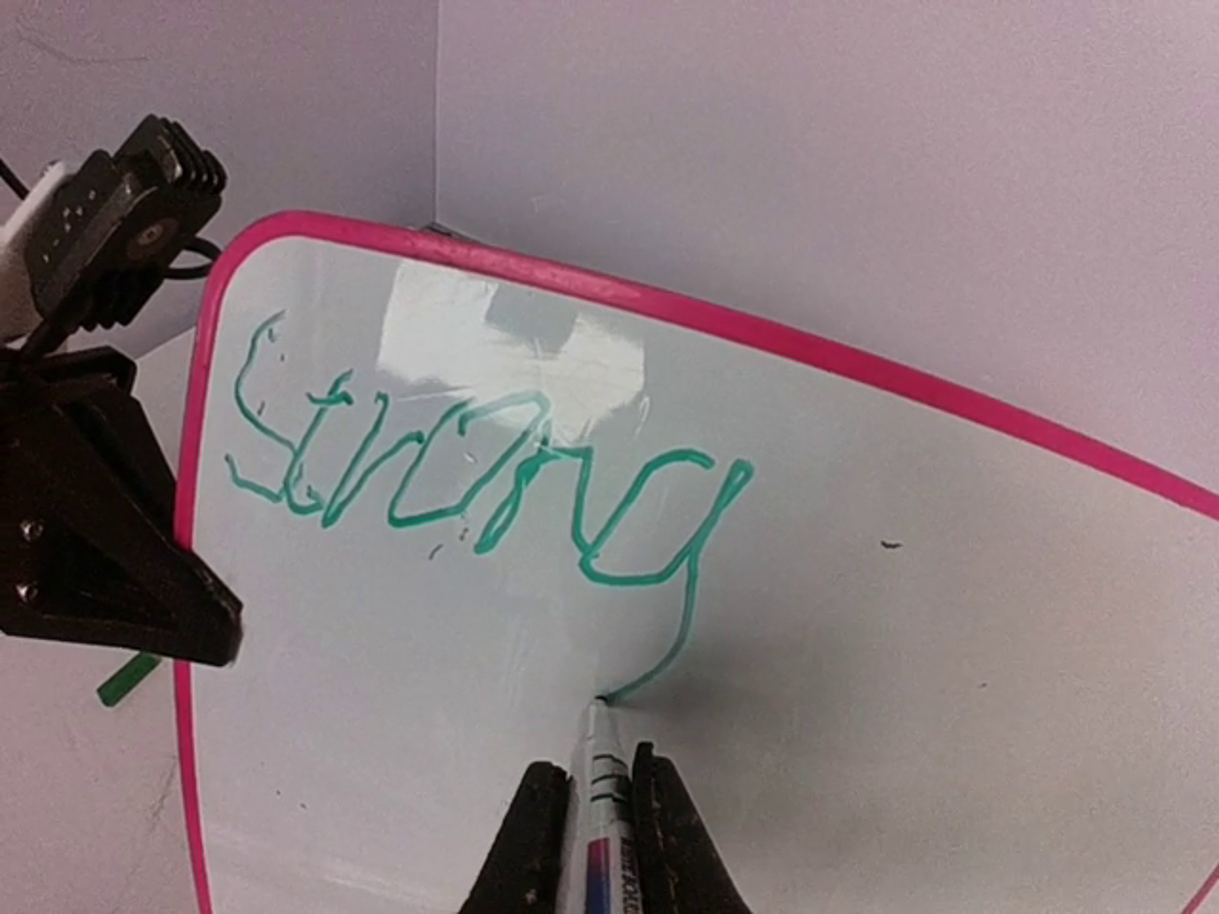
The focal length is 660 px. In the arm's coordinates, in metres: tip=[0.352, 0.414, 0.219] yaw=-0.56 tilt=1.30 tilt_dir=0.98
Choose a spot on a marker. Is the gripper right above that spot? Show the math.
Marker: pixel (599, 884)
Where the gripper would land: (610, 786)
Offset right in the picture ≈ -0.005 m
Offset up in the picture ≈ -0.021 m
Picture right, in the arm's axes = (cos(yaw), sin(yaw)) = (cos(-0.56), sin(-0.56)) = (0.847, -0.531)
Picture up, in the arm's axes = (-sin(yaw), cos(yaw)) = (0.531, 0.847)
Move = offset right * picture right + offset up * picture up = -0.005 * (0.847, -0.531) + (-0.021) * (0.531, 0.847) = (-0.015, -0.015) m
New position = tip + move = (0.352, 0.414) + (-0.015, -0.015) = (0.337, 0.399) m
Length of the move = sqrt((-0.015)^2 + (-0.015)^2) = 0.021 m
Lined up (within 0.02 m)? 0.021 >= 0.02, so no
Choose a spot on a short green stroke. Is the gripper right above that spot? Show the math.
Short green stroke: pixel (378, 448)
Where the gripper would land: (610, 786)
Offset right in the picture ≈ -0.052 m
Offset up in the picture ≈ 0.074 m
Picture right, in the arm's axes = (cos(yaw), sin(yaw)) = (cos(-0.56), sin(-0.56)) = (0.847, -0.531)
Picture up, in the arm's axes = (-sin(yaw), cos(yaw)) = (0.531, 0.847)
Move = offset right * picture right + offset up * picture up = -0.052 * (0.847, -0.531) + 0.074 * (0.531, 0.847) = (-0.005, 0.090) m
New position = tip + move = (0.352, 0.414) + (-0.005, 0.090) = (0.347, 0.504) m
Length of the move = sqrt((-0.005)^2 + 0.090^2) = 0.090 m
Lined up (within 0.02 m)? 0.090 >= 0.02, so no
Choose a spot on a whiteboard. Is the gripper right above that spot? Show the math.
Whiteboard: pixel (492, 484)
Where the gripper would land: (610, 786)
Offset right in the picture ≈ -0.024 m
Offset up in the picture ≈ 0.066 m
Picture right, in the arm's axes = (cos(yaw), sin(yaw)) = (cos(-0.56), sin(-0.56)) = (0.847, -0.531)
Picture up, in the arm's axes = (-sin(yaw), cos(yaw)) = (0.531, 0.847)
Move = offset right * picture right + offset up * picture up = -0.024 * (0.847, -0.531) + 0.066 * (0.531, 0.847) = (0.015, 0.069) m
New position = tip + move = (0.352, 0.414) + (0.015, 0.069) = (0.367, 0.483) m
Length of the move = sqrt(0.015^2 + 0.069^2) = 0.071 m
Lined up (within 0.02 m)? 0.071 >= 0.02, so no
